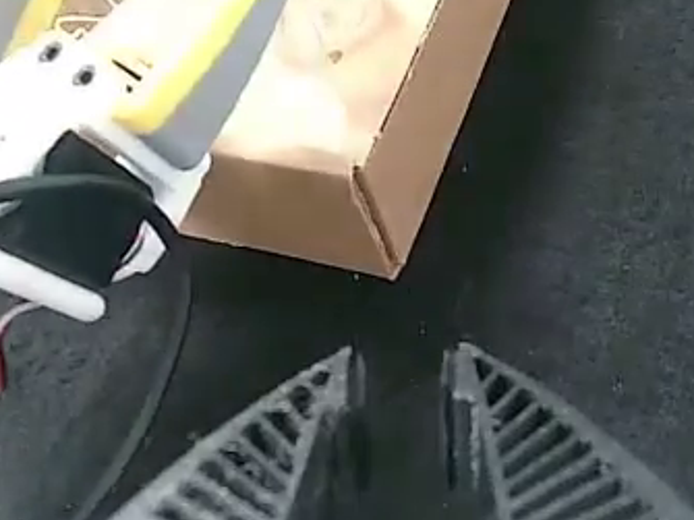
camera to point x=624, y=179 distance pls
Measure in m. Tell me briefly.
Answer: Looks like 0.253 meters.
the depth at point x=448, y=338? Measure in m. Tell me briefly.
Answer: It's roughly 0.243 meters from the lens.
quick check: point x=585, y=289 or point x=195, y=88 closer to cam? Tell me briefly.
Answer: Point x=195, y=88, by the look of it.
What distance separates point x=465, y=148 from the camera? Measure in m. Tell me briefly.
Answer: The camera is 0.272 meters from point x=465, y=148.
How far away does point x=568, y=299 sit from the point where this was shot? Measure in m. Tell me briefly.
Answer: About 0.240 meters.
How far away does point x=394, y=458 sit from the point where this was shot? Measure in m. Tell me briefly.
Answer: I'd estimate 0.232 meters.
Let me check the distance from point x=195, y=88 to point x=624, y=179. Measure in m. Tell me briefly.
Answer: ~0.124 meters
